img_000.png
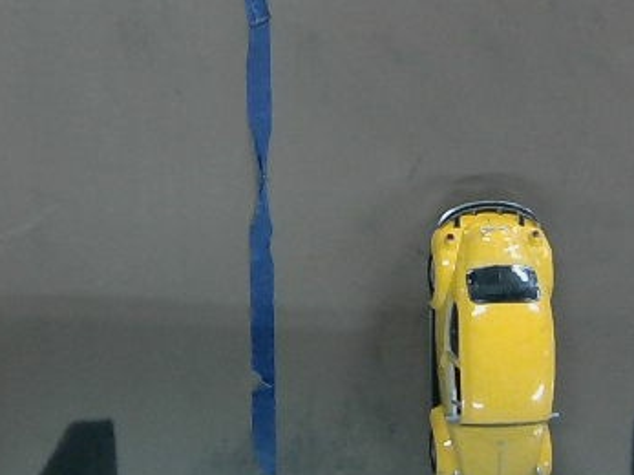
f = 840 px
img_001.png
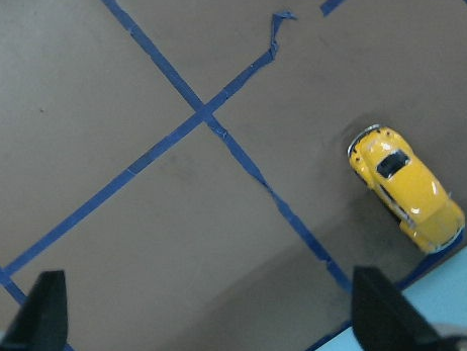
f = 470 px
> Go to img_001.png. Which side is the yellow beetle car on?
Right.
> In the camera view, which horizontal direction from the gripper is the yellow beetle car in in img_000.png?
Right.
